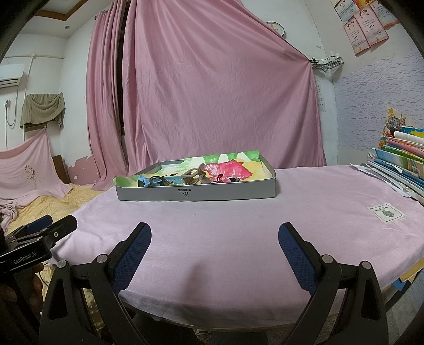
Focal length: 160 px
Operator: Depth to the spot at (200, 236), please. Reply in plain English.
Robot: The spot at (200, 236) lies at roughly 19.7 cm from the camera.
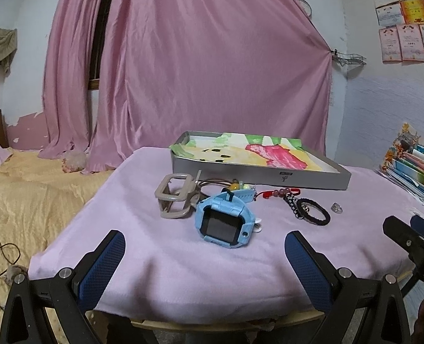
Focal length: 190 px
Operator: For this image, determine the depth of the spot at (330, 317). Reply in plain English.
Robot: The photo places the spot at (330, 317) at a depth of 4.1 cm.
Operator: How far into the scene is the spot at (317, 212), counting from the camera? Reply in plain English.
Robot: The z-distance from the camera to the spot at (317, 212) is 24.2 cm.
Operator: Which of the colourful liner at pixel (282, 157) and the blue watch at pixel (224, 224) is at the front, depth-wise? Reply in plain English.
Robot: Comparing the colourful liner at pixel (282, 157) with the blue watch at pixel (224, 224), the nearer to the camera is the blue watch.
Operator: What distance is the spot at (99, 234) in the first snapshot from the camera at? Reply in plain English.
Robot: The spot at (99, 234) in the first snapshot lies at roughly 20.3 cm from the camera.
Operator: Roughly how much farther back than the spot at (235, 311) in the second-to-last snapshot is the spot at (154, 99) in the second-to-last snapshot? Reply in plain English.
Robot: The additional distance from the camera to the spot at (154, 99) in the second-to-last snapshot, beyond the spot at (235, 311) in the second-to-last snapshot, is 99.2 cm.
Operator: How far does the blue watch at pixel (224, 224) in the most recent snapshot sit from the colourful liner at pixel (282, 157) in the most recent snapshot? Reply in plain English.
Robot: The distance separating the colourful liner at pixel (282, 157) in the most recent snapshot and the blue watch at pixel (224, 224) in the most recent snapshot is roughly 36.0 cm.
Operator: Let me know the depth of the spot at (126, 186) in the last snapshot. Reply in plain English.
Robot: By my estimate, the spot at (126, 186) in the last snapshot is 25.5 cm from the camera.
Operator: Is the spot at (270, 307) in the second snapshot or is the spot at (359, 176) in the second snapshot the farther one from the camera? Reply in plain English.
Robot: Between the spot at (270, 307) in the second snapshot and the spot at (359, 176) in the second snapshot, the greater distance from the camera belongs to the spot at (359, 176) in the second snapshot.
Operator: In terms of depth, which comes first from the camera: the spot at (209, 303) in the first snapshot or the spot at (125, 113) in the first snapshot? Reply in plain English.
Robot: Of the spot at (209, 303) in the first snapshot and the spot at (125, 113) in the first snapshot, the one in front from the camera's view is the spot at (209, 303) in the first snapshot.
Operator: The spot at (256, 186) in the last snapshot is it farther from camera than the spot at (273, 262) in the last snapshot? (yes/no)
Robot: yes
